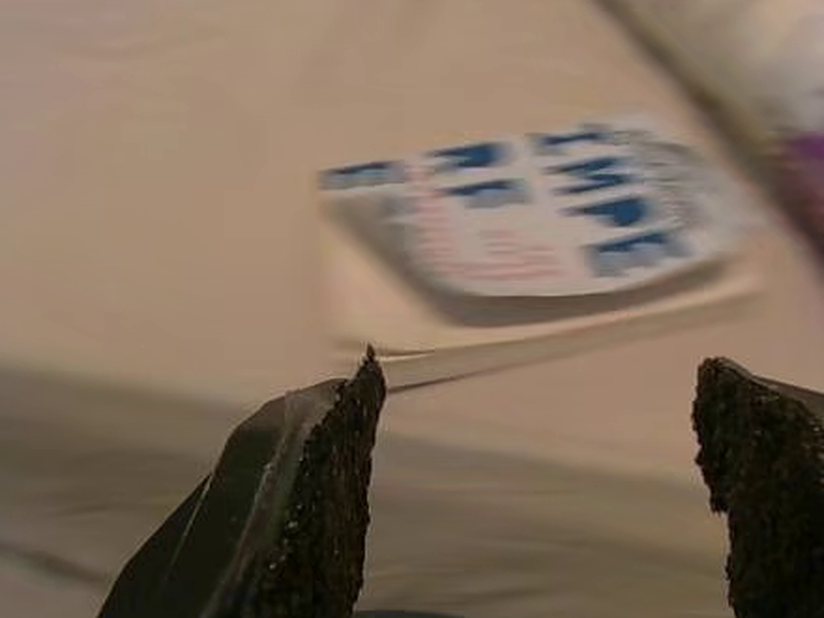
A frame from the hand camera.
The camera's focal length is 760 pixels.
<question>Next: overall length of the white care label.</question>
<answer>I'd guess 19.1 centimeters.</answer>
